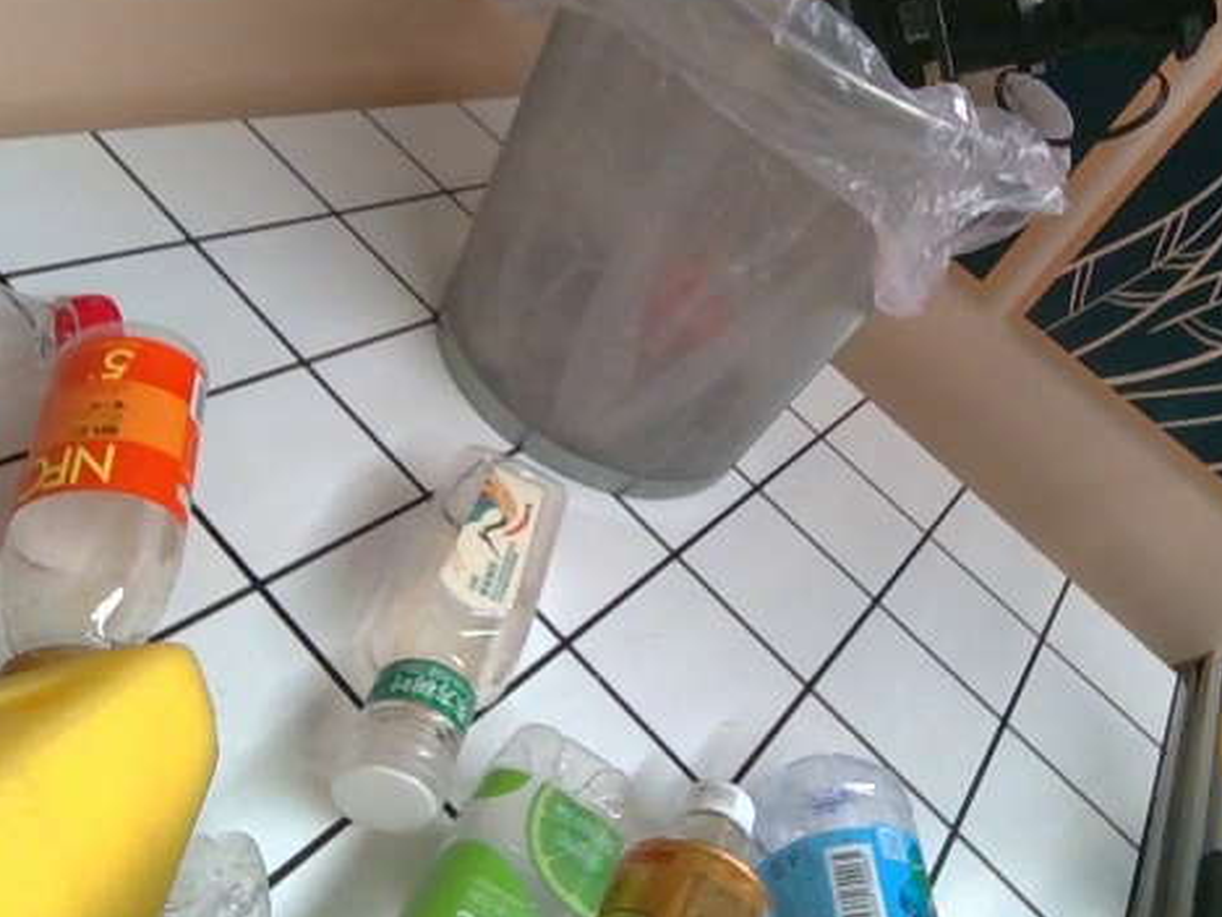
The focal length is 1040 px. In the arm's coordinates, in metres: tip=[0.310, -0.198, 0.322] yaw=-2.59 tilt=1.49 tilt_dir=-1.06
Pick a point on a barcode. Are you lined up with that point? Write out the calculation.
Barcode: at (855, 884)
Going straight down, the gripper lands: below the image
Offset right in the image ~ 0.196 m
Offset up in the image ~ 0.158 m
Image right, in the arm's axes = (cos(yaw), sin(yaw)) = (cos(-2.59), sin(-2.59)) = (-0.852, -0.524)
Image up, in the arm's axes = (-sin(yaw), cos(yaw)) = (0.524, -0.852)
Move = offset right * image right + offset up * image up = 0.196 * (-0.852, -0.524) + 0.158 * (0.524, -0.852) = (-0.084, -0.237) m
New position = tip + move = (0.310, -0.198) + (-0.084, -0.237) = (0.226, -0.435) m
Distance to move = sqrt((-0.084)**2 + (-0.237)**2) = 0.251 m
Lined up (within 0.02 m)? 0.251 >= 0.02, so no
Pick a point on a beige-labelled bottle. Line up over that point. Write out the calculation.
Beige-labelled bottle: at (455, 615)
Going straight down, the gripper lands: below the image
Offset right in the image ~ 0.023 m
Offset up in the image ~ 0.221 m
Image right, in the arm's axes = (cos(yaw), sin(yaw)) = (cos(-2.59), sin(-2.59)) = (-0.852, -0.524)
Image up, in the arm's axes = (-sin(yaw), cos(yaw)) = (0.524, -0.852)
Move = offset right * image right + offset up * image up = 0.023 * (-0.852, -0.524) + 0.221 * (0.524, -0.852) = (0.096, -0.200) m
New position = tip + move = (0.310, -0.198) + (0.096, -0.200) = (0.406, -0.398) m
Distance to move = sqrt(0.096**2 + (-0.200)**2) = 0.222 m
Already lined up (within 0.02 m)? 0.222 >= 0.02, so no
